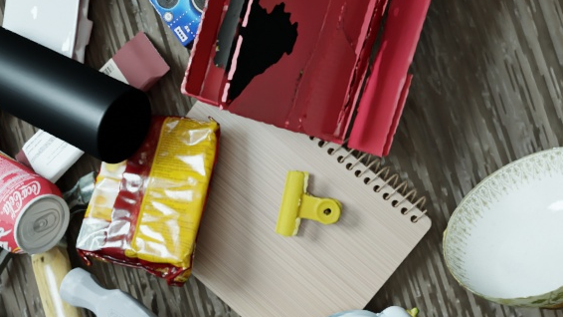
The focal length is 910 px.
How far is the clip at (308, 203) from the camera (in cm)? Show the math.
Opposite edges: (291, 170), (291, 236)
True span ≈ 5.2 cm
Span in pixels = 236 - 170 = 66 px
Distance from the camera = focal length × true span / span in pixels = 910 × 5.2 / 66 = 71.7 cm
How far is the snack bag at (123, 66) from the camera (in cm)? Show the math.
Opposite edges: (33, 169), (156, 48)
True span ≈ 14.6 cm
Span in pixels = √((156 - 33)² + (169 - 48)²) = 173 px
Distance from the camera = focal length × true span / span in pixels = 910 × 14.6 / 173 = 76.8 cm
